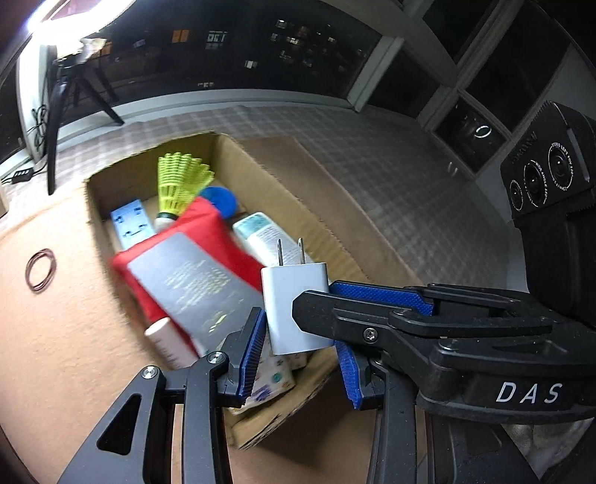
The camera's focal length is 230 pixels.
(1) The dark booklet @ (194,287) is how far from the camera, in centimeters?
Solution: Around 13.7 centimeters.
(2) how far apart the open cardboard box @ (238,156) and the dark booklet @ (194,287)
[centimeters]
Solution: Just about 15.9 centimeters.
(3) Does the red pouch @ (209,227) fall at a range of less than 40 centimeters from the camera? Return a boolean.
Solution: true
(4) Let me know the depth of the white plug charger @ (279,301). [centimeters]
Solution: The white plug charger @ (279,301) sits about 11.2 centimeters away.
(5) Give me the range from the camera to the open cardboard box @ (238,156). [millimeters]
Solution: The depth is 231 millimeters.
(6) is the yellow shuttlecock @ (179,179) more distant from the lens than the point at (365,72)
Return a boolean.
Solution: false
